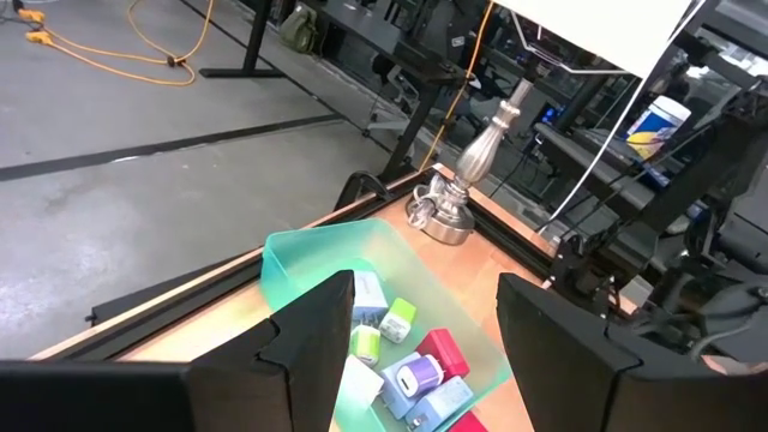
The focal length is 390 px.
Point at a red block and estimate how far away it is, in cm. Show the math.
Location: (438, 346)
Endpoints: (427, 334), (465, 376)
Apparent size = √((465 - 427)² + (376 - 334)²) = 57 px
Physical size ≈ 5.9 cm
Depth = focal length · physical size / apparent size = 390 · 5.9 / 57 = 40.4 cm
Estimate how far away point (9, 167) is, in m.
1.409
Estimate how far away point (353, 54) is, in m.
3.594
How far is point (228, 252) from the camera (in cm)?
156.2
